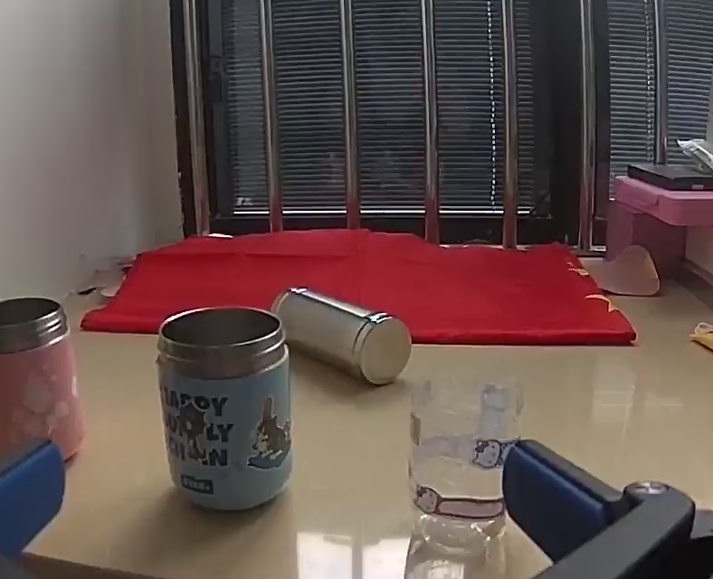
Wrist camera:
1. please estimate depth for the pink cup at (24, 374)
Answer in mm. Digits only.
420
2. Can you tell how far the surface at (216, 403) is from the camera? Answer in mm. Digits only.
378
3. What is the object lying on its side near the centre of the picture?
A silver metal cylinder.
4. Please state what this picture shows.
The picture shows several cups and a metal cylinder on a glossy beige surface, with a red cloth and a barred window behind them.
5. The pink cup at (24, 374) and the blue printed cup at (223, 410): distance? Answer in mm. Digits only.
156
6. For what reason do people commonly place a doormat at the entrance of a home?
People place a doormat there so that dirt and moisture can be wiped from shoes before entering.
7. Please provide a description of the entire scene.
A pink cup, a light blue printed cup and a clear glass with printed designs stand on a shiny beige surface, while a silver cylinder lies on its side. A red cloth is spread behind them, in front of a window with metal bars and blinds. Parts of a blue and black gripper are visible at the lower edges.
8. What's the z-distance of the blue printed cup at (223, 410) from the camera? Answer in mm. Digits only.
379
